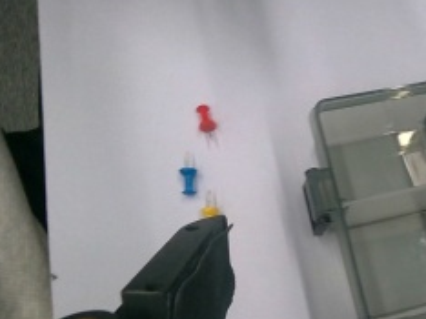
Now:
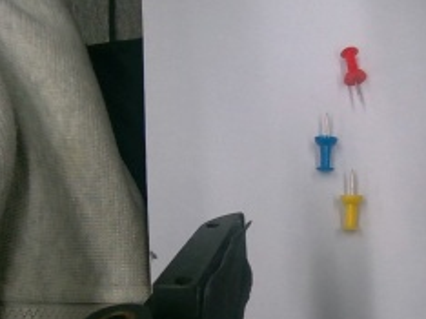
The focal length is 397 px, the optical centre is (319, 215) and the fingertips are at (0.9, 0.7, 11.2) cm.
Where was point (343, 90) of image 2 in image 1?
[200, 135]
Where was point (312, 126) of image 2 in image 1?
[177, 162]
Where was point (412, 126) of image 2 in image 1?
[254, 157]
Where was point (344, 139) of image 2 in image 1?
[203, 170]
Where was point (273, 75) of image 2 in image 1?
[146, 129]
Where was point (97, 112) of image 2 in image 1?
[9, 177]
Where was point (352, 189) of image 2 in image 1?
[213, 207]
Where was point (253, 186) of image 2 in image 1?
[134, 212]
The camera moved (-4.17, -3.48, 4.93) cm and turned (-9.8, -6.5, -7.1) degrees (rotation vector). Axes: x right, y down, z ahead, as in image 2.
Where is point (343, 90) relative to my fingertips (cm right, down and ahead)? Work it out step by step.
In image 1: (200, 135)
Lens distortion: small
Without the rotation = (200, 135) rotated by (9.8, 6.5, 7.1) degrees = (258, 52)
Shift in x = 258 − 343 = -85 px
Pixels from centre = 258 − 319 = -61 px
Depth = (focal length × move right − pixels from centre × move ahead) ÷ shift = (397 × (-4.17) − (-61) × 4.93) ÷ (-85) = (-1655.49 − (-300.73)) ÷ (-85) = -1354.76 ÷ (-85) = 15.9 cm
Right of the camera = (x − centre x) × depth ÷ focal length = (343 − 319) × 15.9 ÷ 397 = 1.0 cm
Down from the camera = (y − centre y) × depth ÷ focal length = (90 − 215) × 15.9 ÷ 397 = -5.0 cm
Offset = (right, down, depth) − fingertips = (1.0, -5.0, 15.9) − (0.9, 0.7, 11.2) = (0.1, -5.7, 4.7) cm
Between the fingers? no
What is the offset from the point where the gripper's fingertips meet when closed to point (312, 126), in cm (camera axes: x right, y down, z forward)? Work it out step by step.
In image 1: (177, 162)
Lens distortion: small
Without the rotation = (177, 162) rotated by (9.8, 6.5, 7.1) degrees = (233, 79)
Shift in x = 233 − 312 = -79 px
Pixels from centre = 233 − 319 = -86 px
Depth = (focal length × move right − pixels from centre × move ahead) ÷ shift = (397 × (-4.17) − (-86) × 4.93) ÷ (-79) = (-1655.49 − (-423.98)) ÷ (-79) = -1231.51 ÷ (-79) = 15.6 cm
Right of the camera = (x − centre x) × depth ÷ focal length = (312 − 319) × 15.6 ÷ 397 = -0.3 cm
Down from the camera = (y − centre y) × depth ÷ focal length = (126 − 215) × 15.6 ÷ 397 = -3.5 cm
Offset = (right, down, depth) − fingertips = (-0.3, -3.5, 15.6) − (0.9, 0.7, 11.2) = (-1.2, -4.2, 4.4) cm
Between the fingers? no
